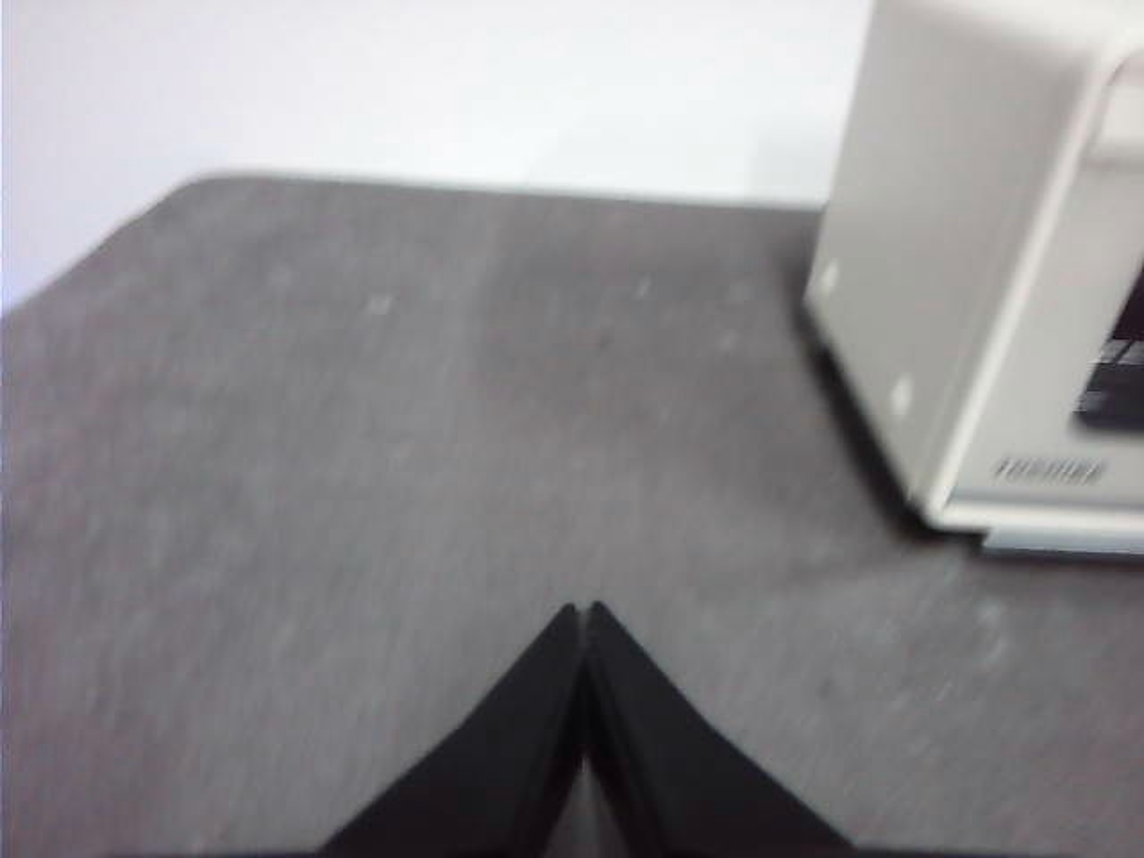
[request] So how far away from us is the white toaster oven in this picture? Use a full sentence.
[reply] The depth of the white toaster oven is 28.5 cm.
